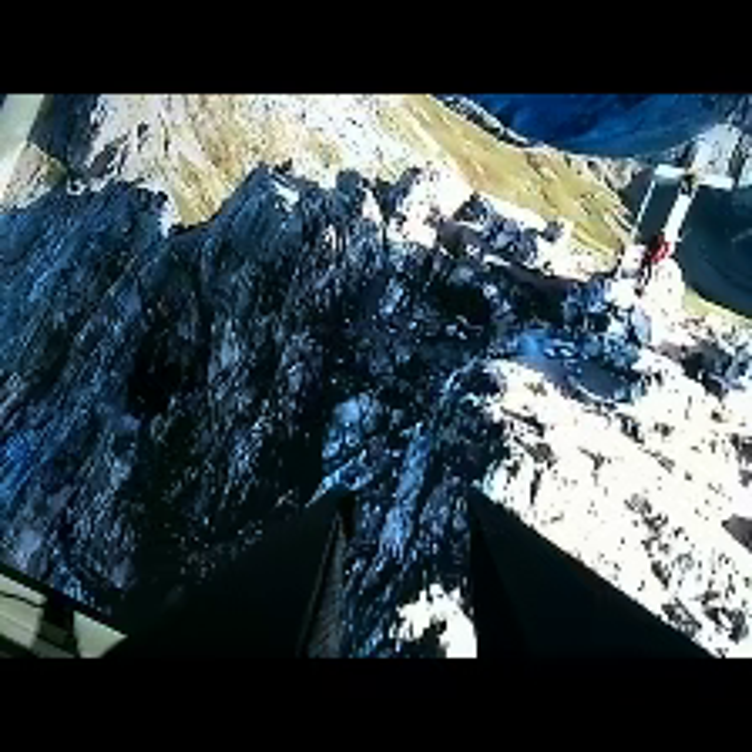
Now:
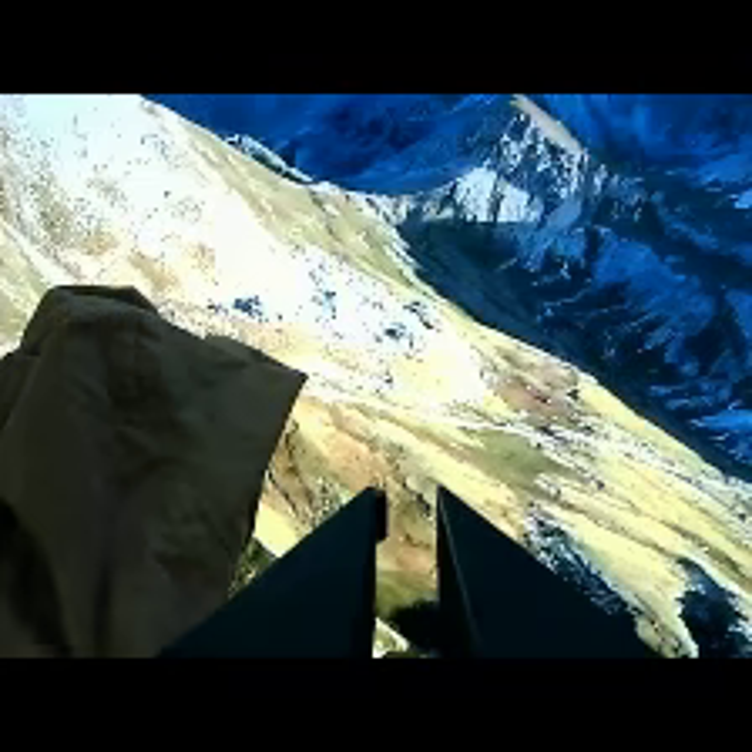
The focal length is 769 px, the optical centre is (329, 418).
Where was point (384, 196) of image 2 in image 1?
[608, 159]
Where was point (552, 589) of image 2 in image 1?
on the gripper
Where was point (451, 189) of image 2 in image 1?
[685, 150]
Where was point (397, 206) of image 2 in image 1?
[622, 169]
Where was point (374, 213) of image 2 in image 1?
[595, 177]
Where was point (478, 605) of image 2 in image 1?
on the gripper
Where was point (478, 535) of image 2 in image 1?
on the gripper
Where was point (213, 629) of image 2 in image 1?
on the gripper
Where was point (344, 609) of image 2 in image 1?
on the gripper
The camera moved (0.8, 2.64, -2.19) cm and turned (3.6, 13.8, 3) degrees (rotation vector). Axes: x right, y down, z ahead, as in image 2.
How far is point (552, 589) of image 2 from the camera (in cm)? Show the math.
In image 1: it moves with the camera, so can't triangulate
Depth by eye ≈ 11.8 cm
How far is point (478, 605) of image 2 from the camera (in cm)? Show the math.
In image 1: it moves with the camera, so can't triangulate
Depth by eye ≈ 11.9 cm
